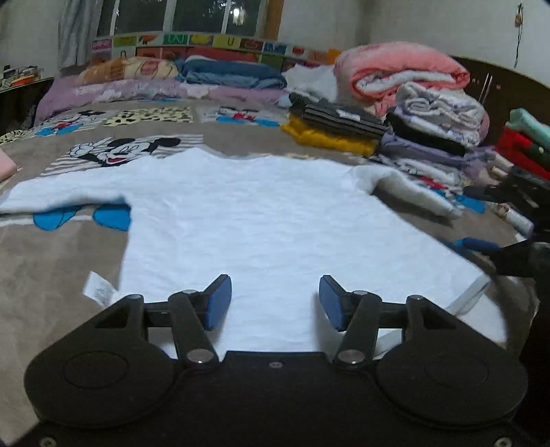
Query: Estimate how far from the lens the surface at x=239, y=235 is.
Result: The surface at x=239, y=235 sits about 21.6 cm away.
Query: Estimate how far from the lens the surface at x=151, y=296 is.
Result: The surface at x=151, y=296 sits about 14.7 cm away.
Query: Estimate how far from the lens the surface at x=433, y=229 is.
Result: The surface at x=433, y=229 sits about 30.8 cm away.
Query: Estimate how far from the lens the surface at x=112, y=34 is.
Result: The surface at x=112, y=34 sits about 105.2 cm away.
Query: Estimate how far from the lens the surface at x=109, y=258 is.
Result: The surface at x=109, y=258 sits about 17.3 cm away.
Query: Estimate how far from the lens the surface at x=325, y=320 is.
Result: The surface at x=325, y=320 sits about 16.0 cm away.
Query: Given 150 cm, is the surface at x=389, y=66 nearer the camera than that? (Y/N)
Result: Y.
